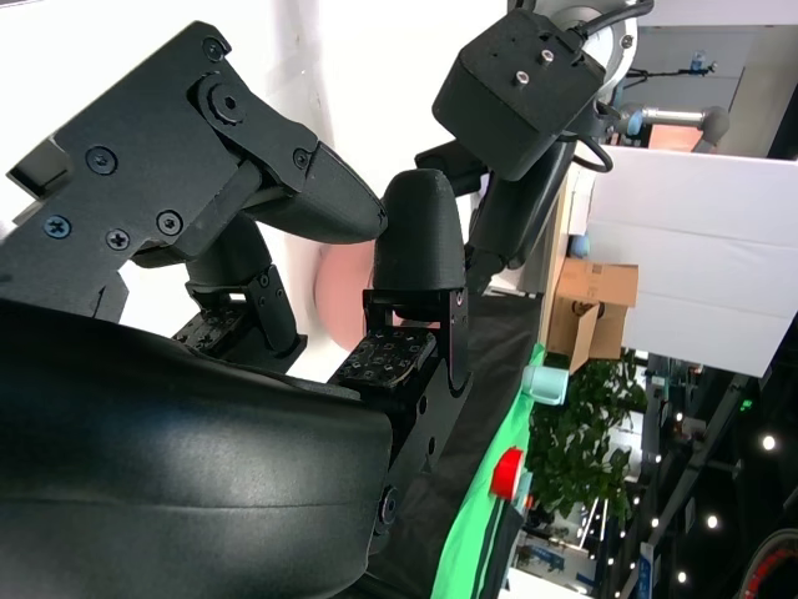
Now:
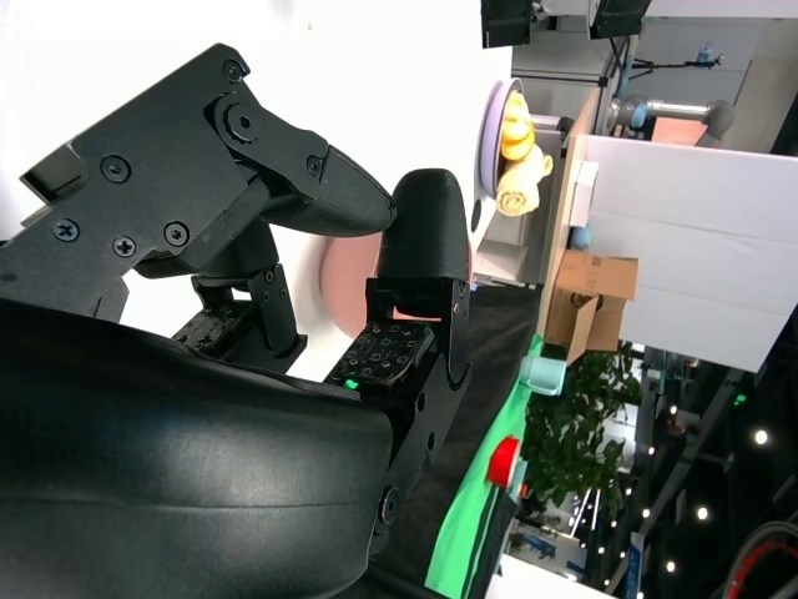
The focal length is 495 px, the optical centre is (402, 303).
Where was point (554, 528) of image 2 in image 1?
[562, 540]
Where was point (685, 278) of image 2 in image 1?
[686, 284]
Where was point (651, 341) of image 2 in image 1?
[654, 348]
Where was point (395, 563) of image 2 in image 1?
[399, 581]
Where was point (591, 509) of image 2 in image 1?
[599, 520]
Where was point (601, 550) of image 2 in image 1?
[611, 562]
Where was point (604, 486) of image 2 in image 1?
[611, 495]
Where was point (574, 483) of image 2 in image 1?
[581, 493]
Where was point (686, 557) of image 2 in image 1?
[697, 567]
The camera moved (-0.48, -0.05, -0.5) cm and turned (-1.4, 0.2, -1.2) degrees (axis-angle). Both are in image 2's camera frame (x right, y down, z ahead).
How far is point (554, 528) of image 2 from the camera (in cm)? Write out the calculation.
In image 1: (562, 540)
Lens distortion: small
With the camera's turn undone = (562, 540) rotated by (1.4, -0.2, 1.2) degrees = (553, 528)
Shift in x = 553 − 554 = -1 px, too small to triangulate
Depth by eye ≈ 486.8 cm
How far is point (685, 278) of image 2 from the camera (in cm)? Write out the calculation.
In image 1: (686, 284)
Lens distortion: small
With the camera's turn undone = (686, 284) rotated by (1.4, -0.2, 1.2) degrees = (684, 278)
Shift in x = 684 − 685 = -1 px, too small to triangulate
Depth by eye ≈ 197.1 cm
